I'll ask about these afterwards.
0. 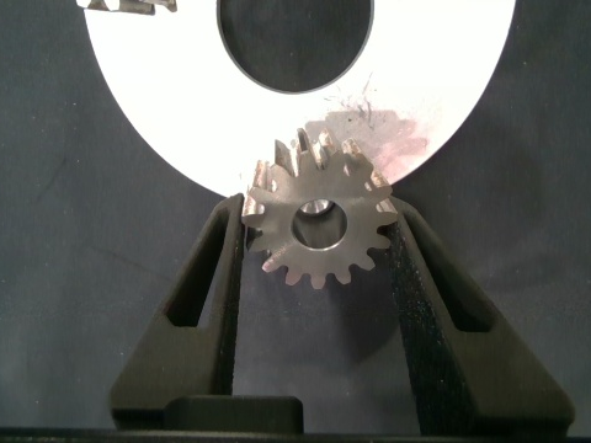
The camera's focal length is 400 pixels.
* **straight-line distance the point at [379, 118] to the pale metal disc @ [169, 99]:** 75 mm
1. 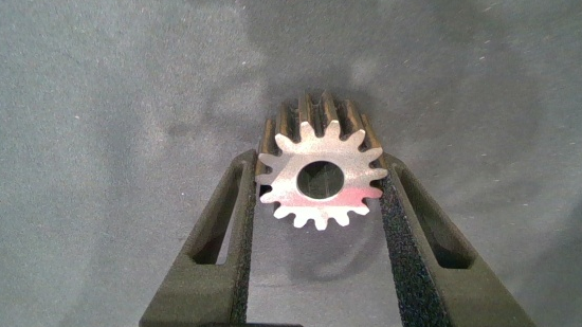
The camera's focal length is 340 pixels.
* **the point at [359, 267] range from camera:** 171 mm
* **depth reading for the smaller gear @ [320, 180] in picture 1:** 119 mm
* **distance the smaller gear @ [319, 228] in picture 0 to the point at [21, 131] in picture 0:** 123 mm
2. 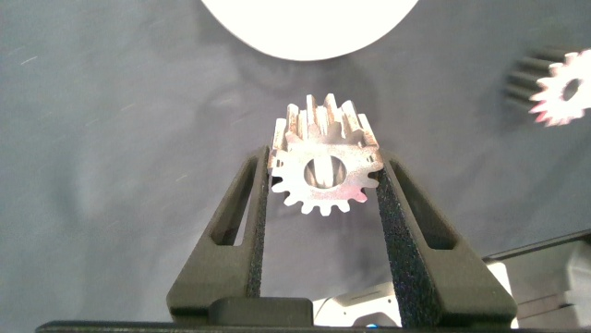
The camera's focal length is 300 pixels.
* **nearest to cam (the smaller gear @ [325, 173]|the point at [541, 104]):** the smaller gear @ [325, 173]
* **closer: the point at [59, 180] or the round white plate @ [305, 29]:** the round white plate @ [305, 29]
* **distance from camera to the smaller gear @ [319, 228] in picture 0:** 120 mm
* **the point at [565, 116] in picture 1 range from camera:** 131 mm
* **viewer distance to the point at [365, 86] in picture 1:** 122 mm
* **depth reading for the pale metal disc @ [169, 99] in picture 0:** 139 mm
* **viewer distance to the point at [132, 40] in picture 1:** 113 mm
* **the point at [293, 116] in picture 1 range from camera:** 120 mm
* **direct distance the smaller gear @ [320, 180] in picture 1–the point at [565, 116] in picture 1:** 98 mm
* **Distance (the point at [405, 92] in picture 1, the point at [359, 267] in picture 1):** 91 mm
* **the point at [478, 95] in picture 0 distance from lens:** 142 mm
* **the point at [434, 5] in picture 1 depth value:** 110 mm
